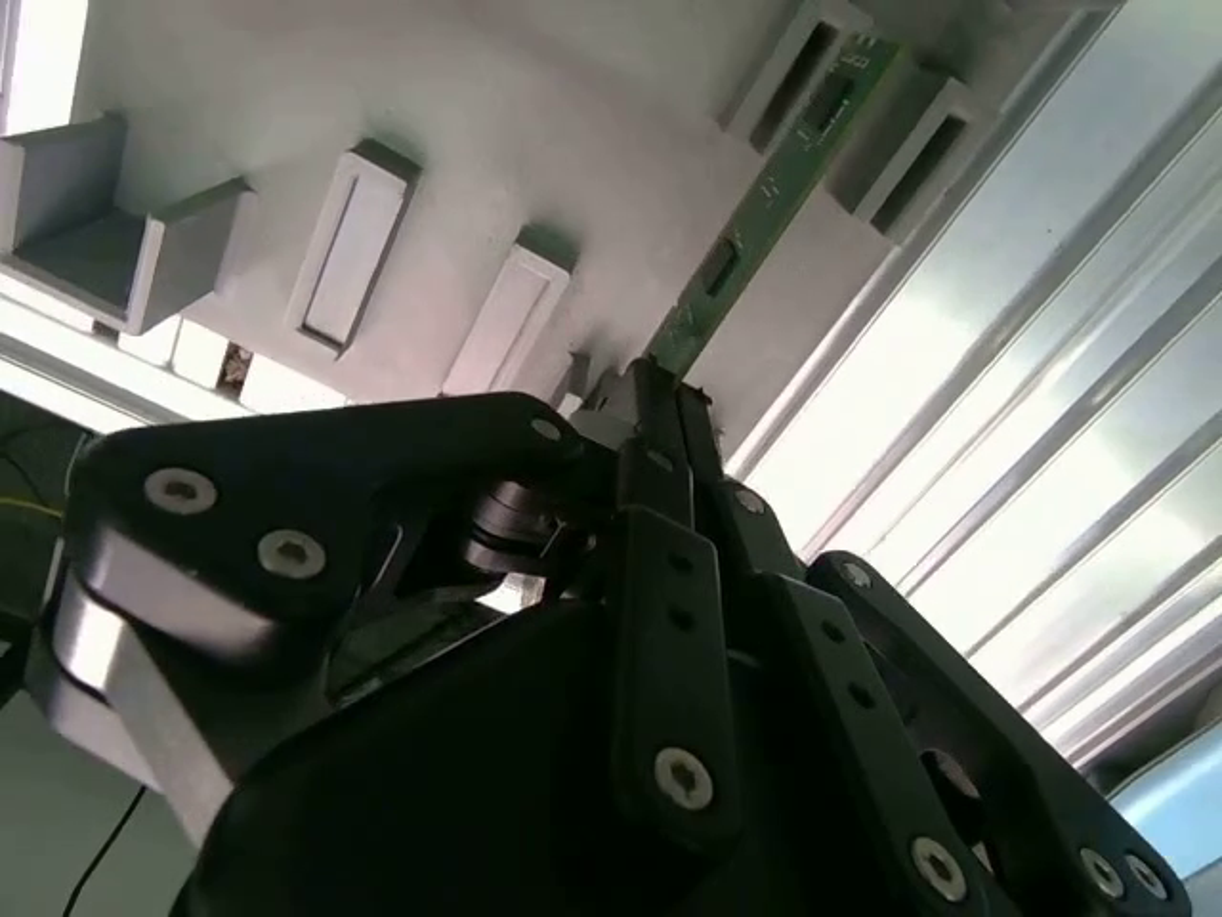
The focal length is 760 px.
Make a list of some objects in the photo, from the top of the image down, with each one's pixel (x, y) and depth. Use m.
- gray rectangular block: [810, 35]; 0.160 m
- gray rectangular block: [913, 138]; 0.169 m
- gray rectangular block: [371, 188]; 0.193 m
- gray slotted holder: [63, 232]; 0.193 m

